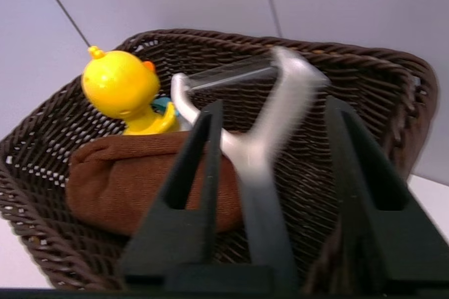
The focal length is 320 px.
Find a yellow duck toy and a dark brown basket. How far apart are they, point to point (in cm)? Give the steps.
Yellow duck toy: pixel (123, 89), depth ~ 25.7 cm
Dark brown basket: pixel (370, 92), depth ~ 19.1 cm
Difference in the image plane ~ 17.2 cm
Depth difference = 25.7 - 19.1 = 6.6 cm
Distance = sqrt(difference in the image plane**2 + depth difference**2) = sqrt(17.2**2 + 6.6**2) = 18.4 cm
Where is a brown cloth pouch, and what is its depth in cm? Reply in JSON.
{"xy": [123, 185], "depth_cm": 20.7}
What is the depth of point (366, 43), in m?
0.196
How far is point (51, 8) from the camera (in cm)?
46.1
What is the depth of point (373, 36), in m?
0.190
